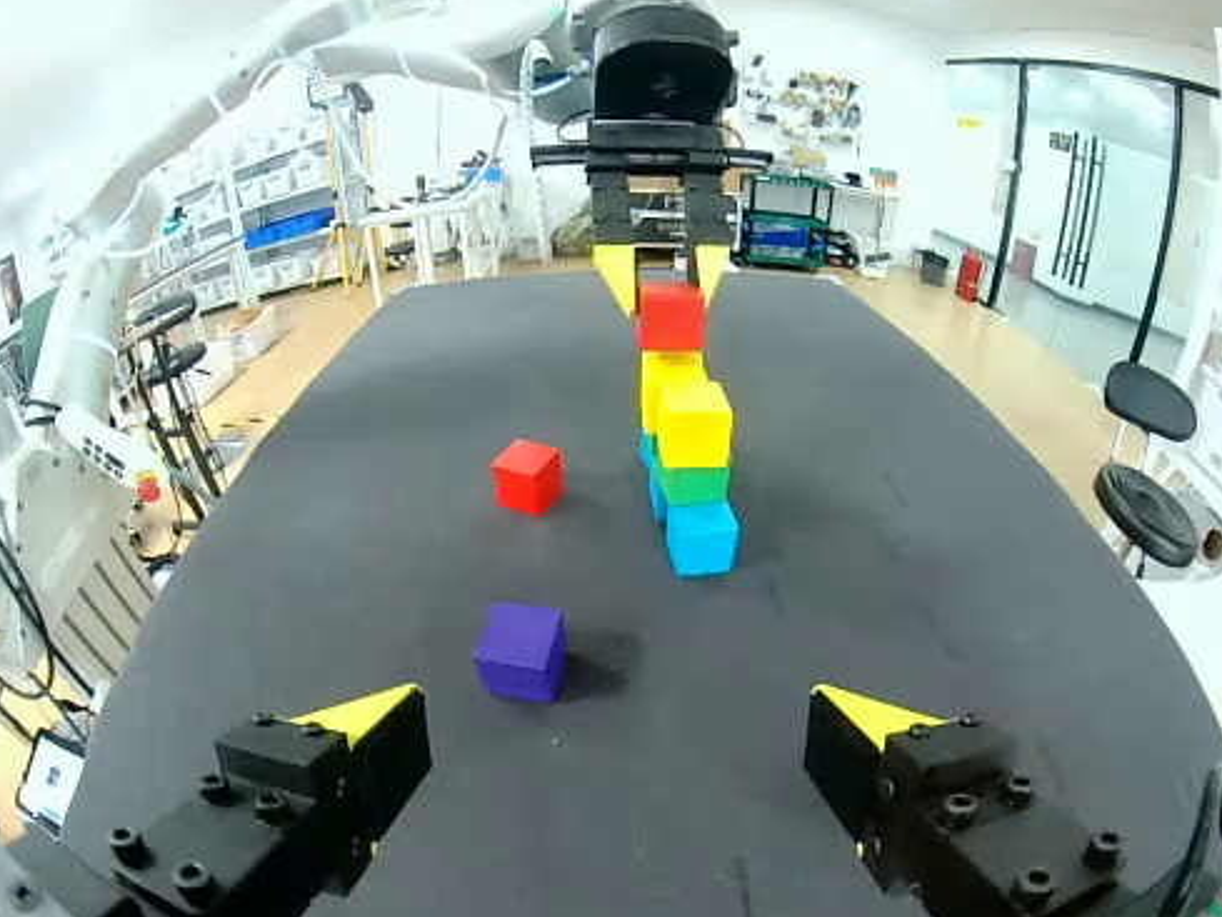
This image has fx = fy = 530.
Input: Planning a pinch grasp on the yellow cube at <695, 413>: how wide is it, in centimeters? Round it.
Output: Close to 3 cm.
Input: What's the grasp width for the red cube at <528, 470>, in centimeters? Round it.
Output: The red cube at <528, 470>: about 4 cm.
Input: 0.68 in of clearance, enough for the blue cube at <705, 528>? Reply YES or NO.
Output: NO.
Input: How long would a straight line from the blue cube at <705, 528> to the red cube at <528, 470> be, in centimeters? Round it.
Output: I'd say 10 cm.
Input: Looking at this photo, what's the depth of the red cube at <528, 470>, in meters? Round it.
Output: Depth: 0.29 m.
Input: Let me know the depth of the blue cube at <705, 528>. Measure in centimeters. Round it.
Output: Close to 26 cm.
